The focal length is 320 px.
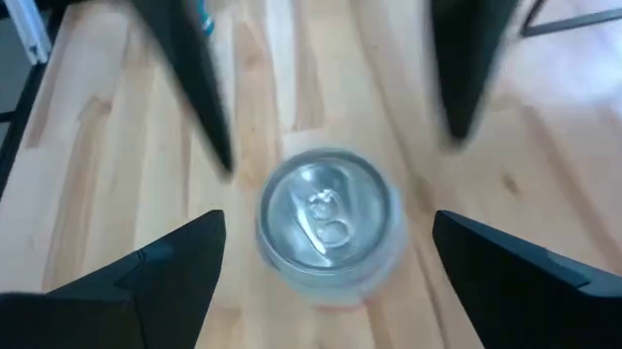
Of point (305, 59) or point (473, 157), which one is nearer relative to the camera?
point (473, 157)

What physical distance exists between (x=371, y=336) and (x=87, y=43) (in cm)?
45.8

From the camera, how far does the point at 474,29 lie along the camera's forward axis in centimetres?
10.3

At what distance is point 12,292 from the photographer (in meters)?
0.258

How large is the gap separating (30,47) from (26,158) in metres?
0.162

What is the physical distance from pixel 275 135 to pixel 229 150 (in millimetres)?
196

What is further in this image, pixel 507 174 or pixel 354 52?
pixel 354 52

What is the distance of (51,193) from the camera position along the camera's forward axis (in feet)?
0.979

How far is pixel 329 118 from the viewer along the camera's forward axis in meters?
0.299

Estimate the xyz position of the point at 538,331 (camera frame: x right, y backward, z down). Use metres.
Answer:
(0.047, -0.067, 0.033)

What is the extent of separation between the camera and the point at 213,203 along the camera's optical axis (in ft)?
0.899

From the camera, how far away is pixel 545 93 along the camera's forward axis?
28.4cm

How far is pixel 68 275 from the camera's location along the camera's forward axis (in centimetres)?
25.9

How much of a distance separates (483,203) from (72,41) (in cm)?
50.1

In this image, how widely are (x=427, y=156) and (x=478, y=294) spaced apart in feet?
0.650

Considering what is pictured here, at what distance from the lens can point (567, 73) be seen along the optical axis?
290 millimetres

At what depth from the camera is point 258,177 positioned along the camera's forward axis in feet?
0.920

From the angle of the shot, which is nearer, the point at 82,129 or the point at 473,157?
the point at 473,157

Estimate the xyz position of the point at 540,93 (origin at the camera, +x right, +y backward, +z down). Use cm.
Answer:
(20.3, -28.5, -7.2)

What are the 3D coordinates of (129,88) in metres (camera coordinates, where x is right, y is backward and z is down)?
(-0.200, -0.350, -0.095)

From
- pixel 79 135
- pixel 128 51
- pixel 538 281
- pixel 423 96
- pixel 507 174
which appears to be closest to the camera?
pixel 538 281

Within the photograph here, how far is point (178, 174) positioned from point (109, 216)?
0.069 m

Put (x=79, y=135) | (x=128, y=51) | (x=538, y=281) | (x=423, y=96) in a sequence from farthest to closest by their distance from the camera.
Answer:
(x=128, y=51)
(x=79, y=135)
(x=423, y=96)
(x=538, y=281)
